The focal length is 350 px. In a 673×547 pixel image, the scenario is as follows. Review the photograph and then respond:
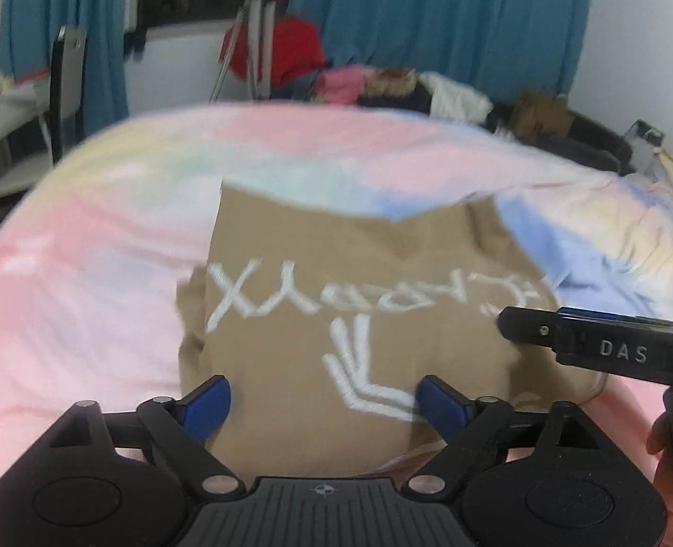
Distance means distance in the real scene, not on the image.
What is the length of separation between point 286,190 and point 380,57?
1.419 m

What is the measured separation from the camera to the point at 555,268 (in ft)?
1.112

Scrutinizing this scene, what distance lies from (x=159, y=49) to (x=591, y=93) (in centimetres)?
222.2

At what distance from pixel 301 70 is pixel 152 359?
124.9 centimetres

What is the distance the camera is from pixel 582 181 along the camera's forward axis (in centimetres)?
65.3

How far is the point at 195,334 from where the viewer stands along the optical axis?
0.615 ft

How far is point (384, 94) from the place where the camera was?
46.67 inches

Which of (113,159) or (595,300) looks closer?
(595,300)

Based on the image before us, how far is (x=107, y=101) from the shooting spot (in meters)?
1.198

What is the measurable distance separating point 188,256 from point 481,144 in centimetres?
56.0

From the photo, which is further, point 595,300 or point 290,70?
point 290,70

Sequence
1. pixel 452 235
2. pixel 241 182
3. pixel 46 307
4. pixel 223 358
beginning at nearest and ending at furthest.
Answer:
pixel 223 358 → pixel 46 307 → pixel 452 235 → pixel 241 182

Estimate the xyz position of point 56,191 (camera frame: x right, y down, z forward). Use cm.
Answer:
(-33.7, -10.7, 31.9)

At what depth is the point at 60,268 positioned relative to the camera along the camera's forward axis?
23.4 centimetres

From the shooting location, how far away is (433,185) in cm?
43.5

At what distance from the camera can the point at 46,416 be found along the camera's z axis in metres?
0.139

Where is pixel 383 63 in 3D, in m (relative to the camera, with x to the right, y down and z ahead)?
(0.229, -0.996, 1.438)

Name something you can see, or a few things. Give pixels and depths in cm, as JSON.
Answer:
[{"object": "bed", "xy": [62, 299], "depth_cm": 20.9}]
